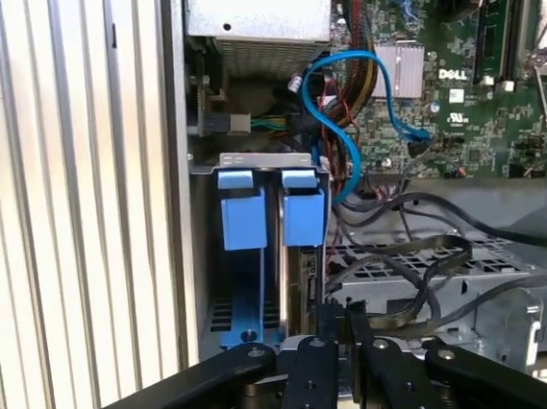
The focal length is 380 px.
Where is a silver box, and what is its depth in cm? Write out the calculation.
Location: (265, 14)
Opposite edges: (187, 22), (330, 22)
Apparent span = 330 - 187 = 143 px
Real span ≈ 6.1 cm
Distance from the camera = focal length · real span / apparent span = 380 · 6.1 / 143 = 16.2 cm
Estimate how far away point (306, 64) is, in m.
0.227
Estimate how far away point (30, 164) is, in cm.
30.3
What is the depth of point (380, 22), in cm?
31.2
